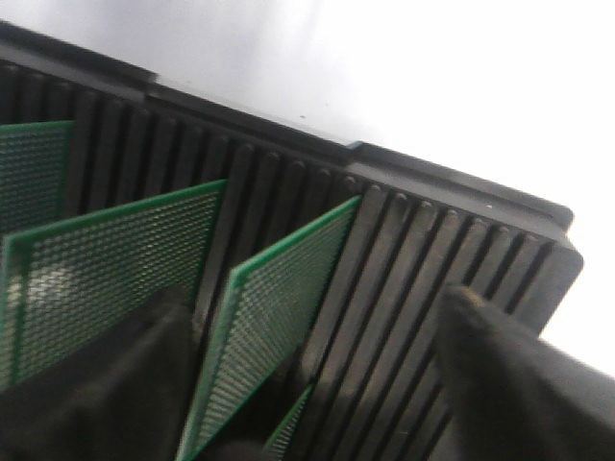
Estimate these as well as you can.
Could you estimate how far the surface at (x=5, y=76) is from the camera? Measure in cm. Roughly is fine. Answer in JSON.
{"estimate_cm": 16}
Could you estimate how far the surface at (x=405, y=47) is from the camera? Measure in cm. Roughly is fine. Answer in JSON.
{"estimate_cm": 19}
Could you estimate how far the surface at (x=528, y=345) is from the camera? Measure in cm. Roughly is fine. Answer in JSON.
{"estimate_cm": 9}
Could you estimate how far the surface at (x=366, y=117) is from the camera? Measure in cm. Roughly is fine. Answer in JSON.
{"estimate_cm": 19}
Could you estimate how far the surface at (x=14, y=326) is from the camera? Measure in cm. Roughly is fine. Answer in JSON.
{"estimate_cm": 12}
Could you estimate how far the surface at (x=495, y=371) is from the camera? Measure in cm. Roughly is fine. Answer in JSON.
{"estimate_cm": 9}
